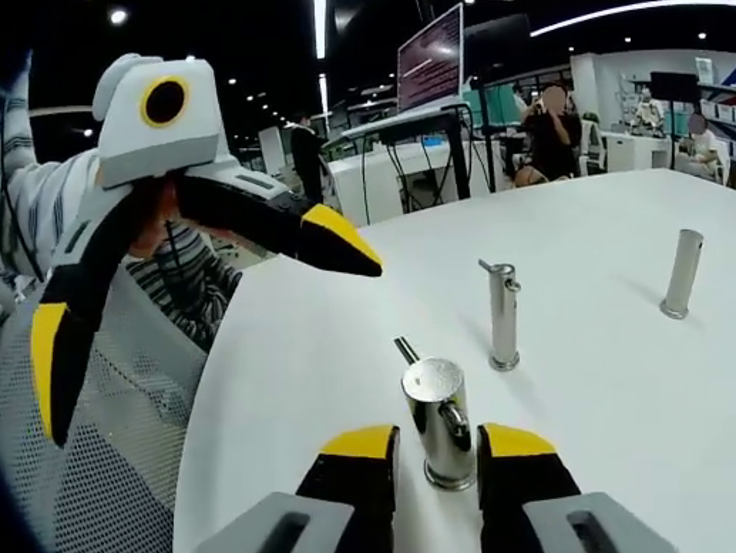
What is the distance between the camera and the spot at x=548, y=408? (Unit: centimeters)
12.2
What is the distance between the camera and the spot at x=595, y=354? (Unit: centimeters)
13.8
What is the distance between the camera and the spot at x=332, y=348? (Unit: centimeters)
22.3
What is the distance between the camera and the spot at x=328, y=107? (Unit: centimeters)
475.2
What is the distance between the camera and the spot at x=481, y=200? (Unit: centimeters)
48.4
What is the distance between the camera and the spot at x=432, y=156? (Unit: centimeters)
188.1
